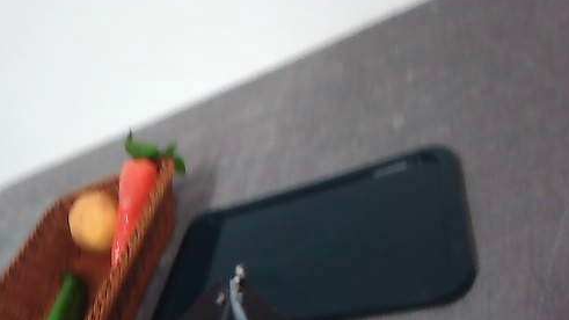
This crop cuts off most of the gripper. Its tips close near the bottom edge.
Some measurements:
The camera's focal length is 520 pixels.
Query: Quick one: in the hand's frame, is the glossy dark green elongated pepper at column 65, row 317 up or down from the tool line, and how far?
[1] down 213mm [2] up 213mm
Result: 1
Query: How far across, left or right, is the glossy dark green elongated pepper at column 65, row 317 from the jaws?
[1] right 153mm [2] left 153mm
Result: 2
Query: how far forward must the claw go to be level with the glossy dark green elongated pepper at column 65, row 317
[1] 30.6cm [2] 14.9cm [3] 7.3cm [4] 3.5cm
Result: 1
